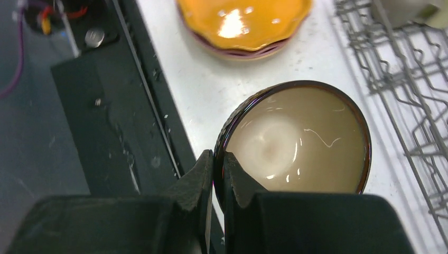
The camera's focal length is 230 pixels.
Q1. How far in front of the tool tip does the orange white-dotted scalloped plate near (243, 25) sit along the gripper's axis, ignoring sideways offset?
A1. About 9.4 in along the axis.

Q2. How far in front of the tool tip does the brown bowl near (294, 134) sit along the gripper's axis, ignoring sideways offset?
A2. About 1.1 in along the axis.

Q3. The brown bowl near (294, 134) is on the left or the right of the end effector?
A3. The answer is right.

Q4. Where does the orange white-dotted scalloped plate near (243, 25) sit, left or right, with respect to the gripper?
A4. Hmm, right.

